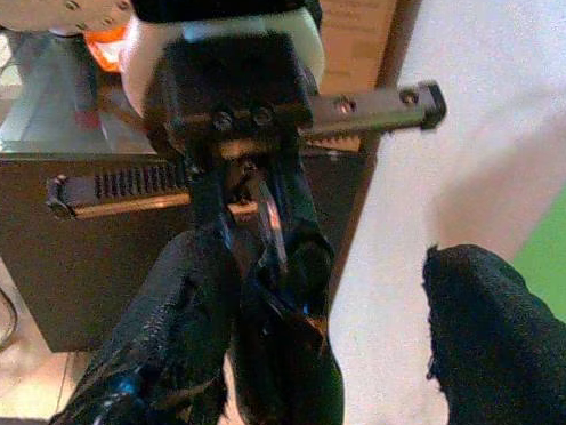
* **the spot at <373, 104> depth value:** 0.14 metres
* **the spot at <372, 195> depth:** 0.72 metres
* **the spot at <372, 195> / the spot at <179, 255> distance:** 0.65 metres
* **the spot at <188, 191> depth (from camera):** 0.13 metres
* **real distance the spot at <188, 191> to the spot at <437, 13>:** 0.49 metres
